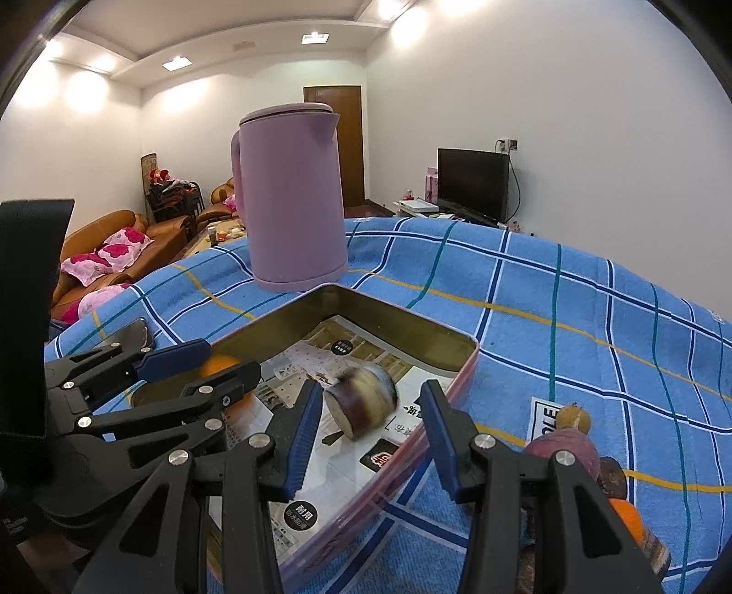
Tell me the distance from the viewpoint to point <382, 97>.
290cm
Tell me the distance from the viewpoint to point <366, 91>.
333cm
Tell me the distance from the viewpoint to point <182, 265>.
36cm
